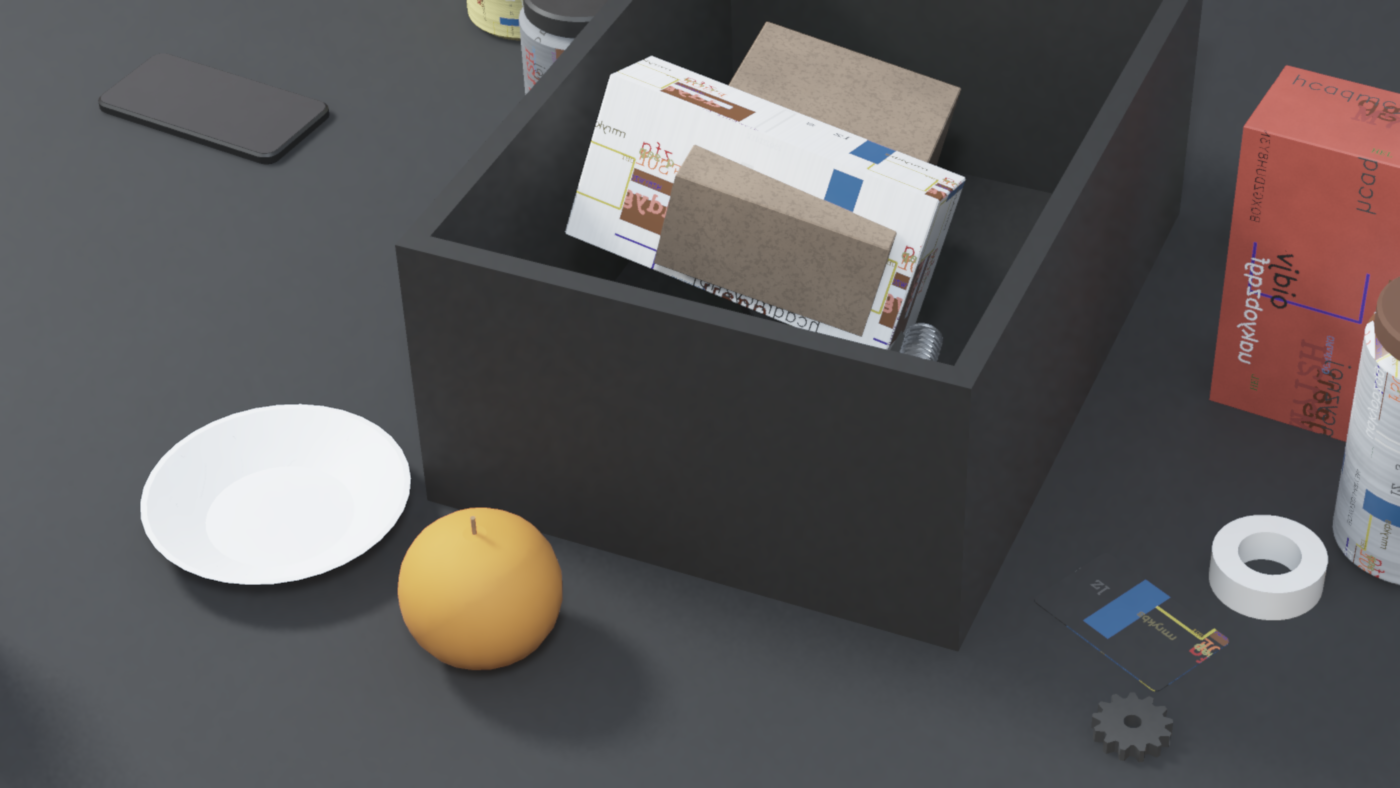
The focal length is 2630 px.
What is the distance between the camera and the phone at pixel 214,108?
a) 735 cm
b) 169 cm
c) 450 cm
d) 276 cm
b
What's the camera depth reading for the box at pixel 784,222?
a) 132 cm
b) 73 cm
a
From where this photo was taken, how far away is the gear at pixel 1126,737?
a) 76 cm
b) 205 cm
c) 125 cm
c
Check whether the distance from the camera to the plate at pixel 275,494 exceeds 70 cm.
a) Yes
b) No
a
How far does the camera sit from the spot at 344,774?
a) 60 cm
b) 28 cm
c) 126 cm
c
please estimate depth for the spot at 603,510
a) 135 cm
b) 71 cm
a
